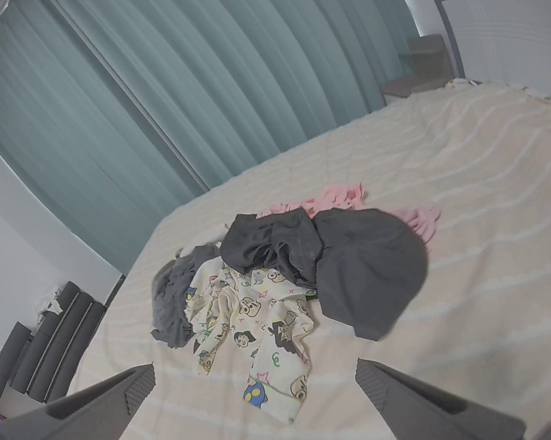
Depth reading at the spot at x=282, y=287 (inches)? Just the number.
13.3
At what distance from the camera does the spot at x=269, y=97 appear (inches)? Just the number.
47.7
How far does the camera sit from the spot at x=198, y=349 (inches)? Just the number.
14.1
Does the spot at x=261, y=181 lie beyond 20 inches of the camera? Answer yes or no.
Yes
